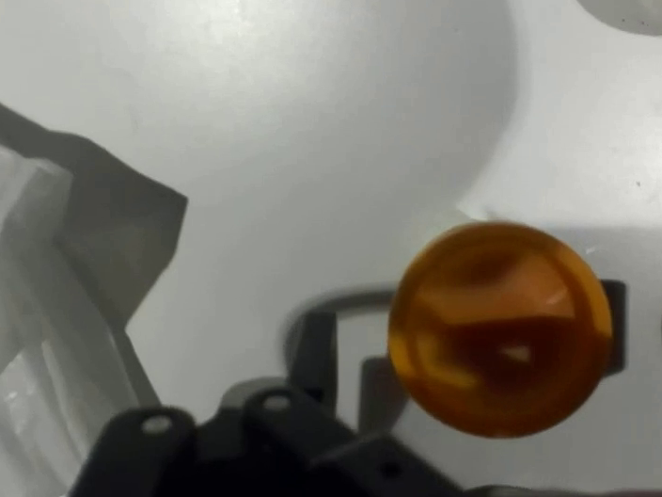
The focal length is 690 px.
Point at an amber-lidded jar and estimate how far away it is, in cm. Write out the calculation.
Location: (501, 330)
Edge pixels: (401, 281), (599, 380)
Size in the image = √((599 − 401)² + (380 − 281)²) = 221 px
Actual size ≈ 5.2 cm
Distance = focal length × actual size / size in the image = 690 × 5.2 / 221 = 16.2 cm
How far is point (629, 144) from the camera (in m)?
0.20
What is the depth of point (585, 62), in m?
0.20
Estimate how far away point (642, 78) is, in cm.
19.8
